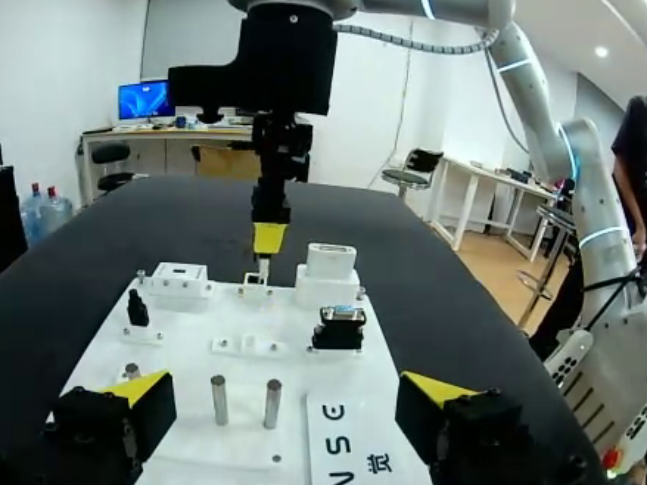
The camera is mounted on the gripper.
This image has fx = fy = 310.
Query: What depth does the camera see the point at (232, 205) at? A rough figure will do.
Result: 0.6m
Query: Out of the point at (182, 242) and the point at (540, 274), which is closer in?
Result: the point at (182, 242)
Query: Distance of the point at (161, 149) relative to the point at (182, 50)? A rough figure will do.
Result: 1.1m
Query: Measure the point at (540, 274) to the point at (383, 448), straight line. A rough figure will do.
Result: 3.2m
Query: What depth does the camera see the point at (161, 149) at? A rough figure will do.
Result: 2.7m
